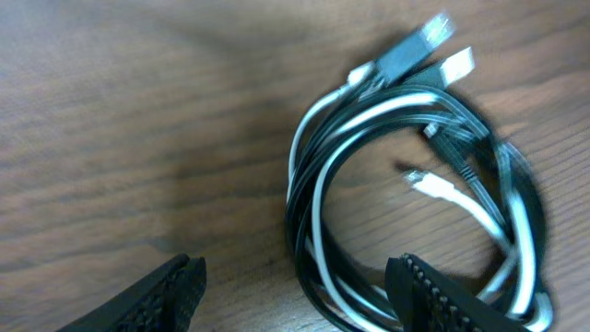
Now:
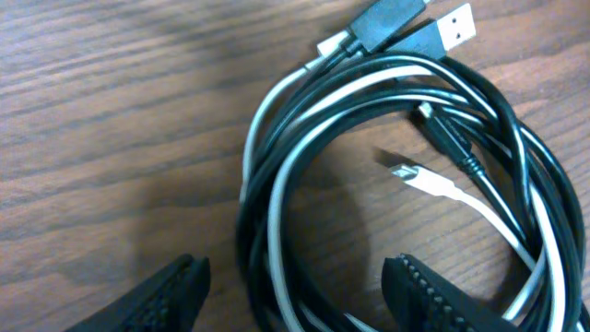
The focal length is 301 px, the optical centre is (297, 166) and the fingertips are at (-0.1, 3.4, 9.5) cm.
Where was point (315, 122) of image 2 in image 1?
[345, 137]
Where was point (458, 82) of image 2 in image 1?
[457, 109]
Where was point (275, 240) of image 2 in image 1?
[316, 228]
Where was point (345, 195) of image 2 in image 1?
[366, 192]
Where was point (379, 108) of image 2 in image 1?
[395, 126]
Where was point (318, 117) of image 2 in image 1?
[347, 134]
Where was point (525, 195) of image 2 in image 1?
[503, 199]
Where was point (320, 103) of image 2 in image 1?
[348, 123]
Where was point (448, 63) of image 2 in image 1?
[450, 93]
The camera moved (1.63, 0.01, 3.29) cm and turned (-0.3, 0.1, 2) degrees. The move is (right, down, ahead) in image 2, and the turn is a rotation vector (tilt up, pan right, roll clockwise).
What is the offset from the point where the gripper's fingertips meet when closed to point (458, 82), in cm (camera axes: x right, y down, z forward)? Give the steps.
Match in image 1: (457, 109)
Lens distortion: small
Without the rotation = (457, 109) rotated by (0.3, -0.1, -2) degrees = (454, 102)
Parallax in y = 102 − 82 = 20 px
Pixels from centre = 102 − 166 = -64 px
Depth = (focal length × move down − pixels from centre × move ahead) / parallax = (301 × 0.01 − (-64) × 3.29) / 20 = (3.01 − (-210.56)) / 20 = 213.57 / 20 = 10.7 cm
Right of the camera = (x − centre x) × depth / focal length = (458 − 297) × 10.7 / 301 = 5.7 cm
Down from the camera = (y − centre y) × depth / focal length = (82 − 166) × 10.7 / 301 = -3.0 cm
From the fingertips = (right, down, depth) − fingertips = (5.7, -3.0, 10.7) − (-0.1, 3.4, 9.5) = (5.8, -6.4, 1.2) cm
Is that point where the fingertips would close? no
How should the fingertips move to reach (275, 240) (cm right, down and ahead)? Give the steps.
Match in image 1: (316, 228)
Lens distortion: small
Without the rotation = (316, 228) rotated by (0.3, -0.1, -2) degrees = (318, 226)
Parallax in x = 318 − 275 = 43 px
Pixels from centre = 318 − 297 = 21 px
Depth = (focal length × move right − pixels from centre × move ahead) / parallax = (301 × 1.63 − 21 × 3.29) / 43 = (490.63 − 69.09) / 43 = 421.54 / 43 = 9.8 cm
Right of the camera = (x − centre x) × depth / focal length = (275 − 297) × 9.8 / 301 = -0.7 cm
Down from the camera = (y − centre y) × depth / focal length = (240 − 166) × 9.8 / 301 = 2.4 cm
From the fingertips = (right, down, depth) − fingertips = (-0.7, 2.4, 9.8) − (-0.1, 3.4, 9.5) = (-0.6, -1.0, 0.3) cm
Is that point where the fingertips would close? maybe
